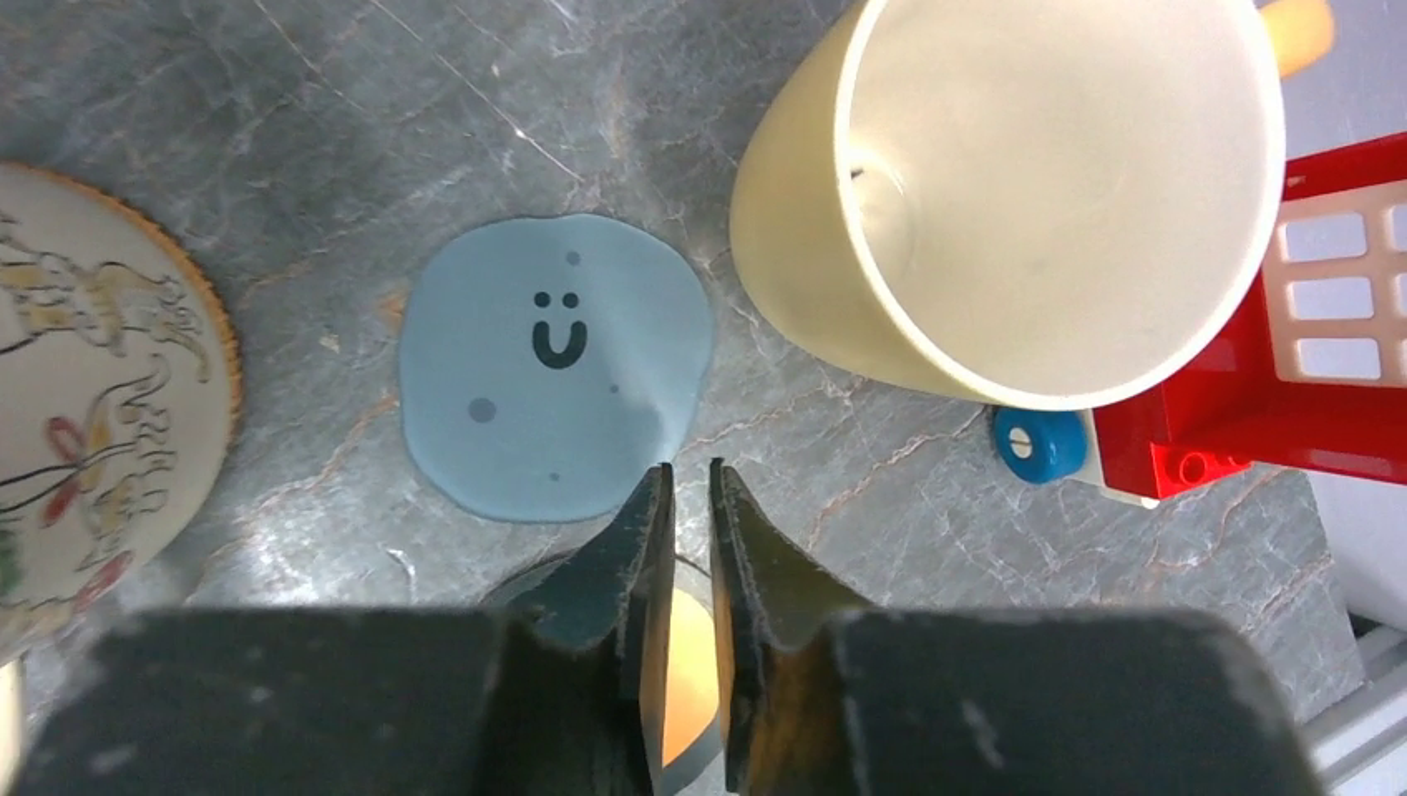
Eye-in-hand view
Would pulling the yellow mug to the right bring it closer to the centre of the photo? no
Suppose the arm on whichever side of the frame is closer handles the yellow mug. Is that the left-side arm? no
